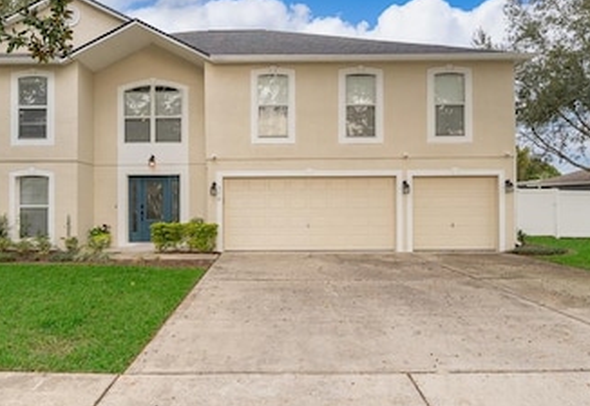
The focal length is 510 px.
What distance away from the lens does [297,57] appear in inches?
482

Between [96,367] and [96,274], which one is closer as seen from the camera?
[96,367]

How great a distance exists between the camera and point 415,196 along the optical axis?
12.8 metres

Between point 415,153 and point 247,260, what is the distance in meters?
4.92

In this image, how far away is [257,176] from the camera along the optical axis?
494 inches

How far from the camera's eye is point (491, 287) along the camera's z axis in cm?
816

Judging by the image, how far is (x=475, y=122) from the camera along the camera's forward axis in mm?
12733

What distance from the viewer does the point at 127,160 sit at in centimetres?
1301

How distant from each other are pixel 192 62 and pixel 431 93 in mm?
6090

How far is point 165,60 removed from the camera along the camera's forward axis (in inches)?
512

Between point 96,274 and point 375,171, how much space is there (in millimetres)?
6890

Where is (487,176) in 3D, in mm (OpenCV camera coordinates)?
(4697, -691, 12838)

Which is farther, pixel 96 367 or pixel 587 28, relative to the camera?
pixel 587 28

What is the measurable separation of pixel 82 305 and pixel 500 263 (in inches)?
322

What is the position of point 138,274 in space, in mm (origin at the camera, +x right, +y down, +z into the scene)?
(-2801, 1244, 9012)

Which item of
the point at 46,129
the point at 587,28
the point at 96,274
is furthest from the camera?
the point at 587,28

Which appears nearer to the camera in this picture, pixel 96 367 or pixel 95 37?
pixel 96 367

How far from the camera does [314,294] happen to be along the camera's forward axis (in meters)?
7.54

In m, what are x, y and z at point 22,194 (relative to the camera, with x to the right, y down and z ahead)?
(-6.70, -0.22, 12.15)

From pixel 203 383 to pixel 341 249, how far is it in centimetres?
893

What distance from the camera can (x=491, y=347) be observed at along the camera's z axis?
5.08m

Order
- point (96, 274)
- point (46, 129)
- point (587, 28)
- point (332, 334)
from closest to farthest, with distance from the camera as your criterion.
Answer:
point (332, 334), point (96, 274), point (46, 129), point (587, 28)

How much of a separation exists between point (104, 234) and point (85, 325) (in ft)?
23.6
